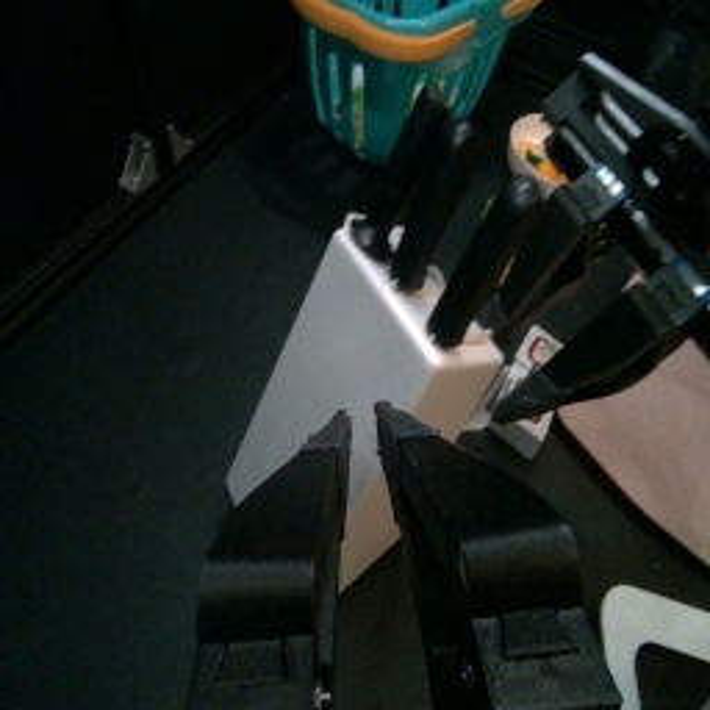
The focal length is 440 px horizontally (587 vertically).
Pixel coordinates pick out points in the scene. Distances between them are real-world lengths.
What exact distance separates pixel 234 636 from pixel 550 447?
0.283 m

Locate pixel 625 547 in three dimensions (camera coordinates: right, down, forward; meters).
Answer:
(0.172, 0.091, 0.275)

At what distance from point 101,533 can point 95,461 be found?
38 millimetres

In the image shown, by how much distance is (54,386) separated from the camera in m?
0.295

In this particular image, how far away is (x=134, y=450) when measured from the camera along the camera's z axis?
0.914 feet

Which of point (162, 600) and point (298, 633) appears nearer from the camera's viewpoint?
point (298, 633)

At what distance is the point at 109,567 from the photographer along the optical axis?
0.803 feet

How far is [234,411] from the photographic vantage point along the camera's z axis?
298mm

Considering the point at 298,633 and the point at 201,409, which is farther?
the point at 201,409

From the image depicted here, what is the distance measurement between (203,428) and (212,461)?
2.0 centimetres

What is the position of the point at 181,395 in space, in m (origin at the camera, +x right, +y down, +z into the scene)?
(-0.121, 0.019, 0.301)

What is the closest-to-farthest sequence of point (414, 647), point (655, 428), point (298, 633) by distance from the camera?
point (298, 633), point (414, 647), point (655, 428)

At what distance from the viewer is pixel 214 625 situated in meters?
0.069

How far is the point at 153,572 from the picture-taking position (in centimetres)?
24.5

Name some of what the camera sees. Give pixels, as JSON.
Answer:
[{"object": "block", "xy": [361, 375]}]

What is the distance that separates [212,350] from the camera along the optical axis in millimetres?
321

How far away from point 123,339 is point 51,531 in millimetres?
109

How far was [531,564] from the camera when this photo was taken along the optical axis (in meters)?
0.071
